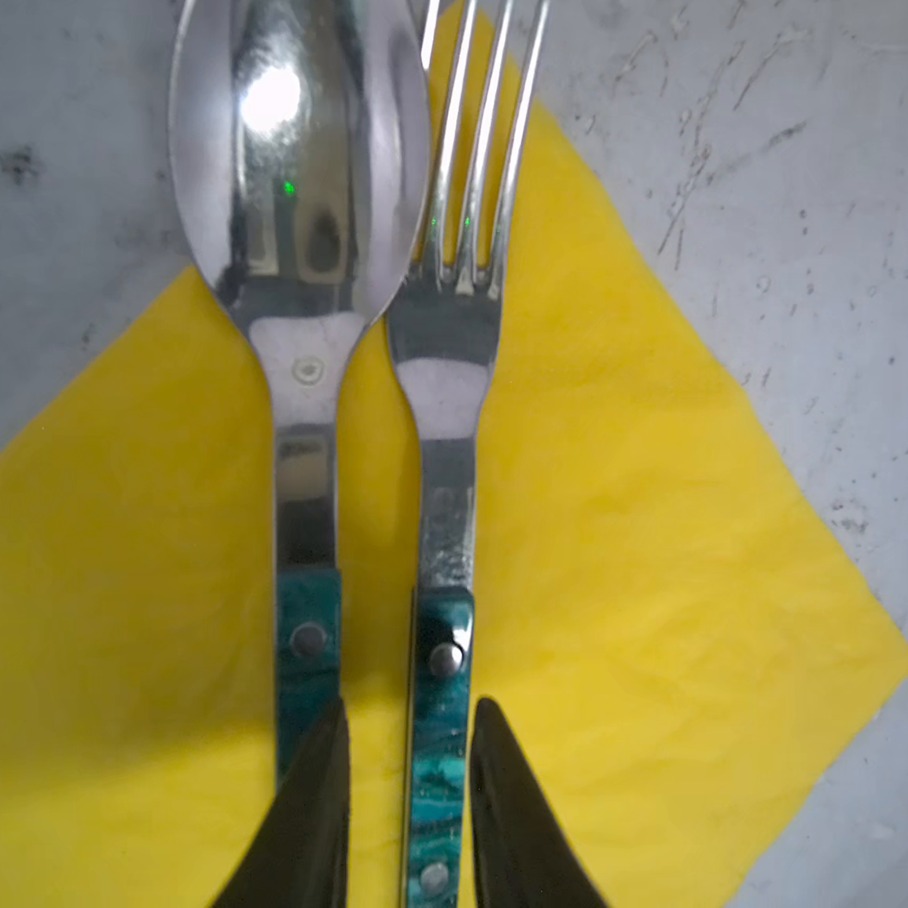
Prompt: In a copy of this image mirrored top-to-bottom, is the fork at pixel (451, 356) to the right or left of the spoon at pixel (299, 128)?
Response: Right.

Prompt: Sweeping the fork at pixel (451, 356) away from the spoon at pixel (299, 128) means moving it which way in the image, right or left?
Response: Right.

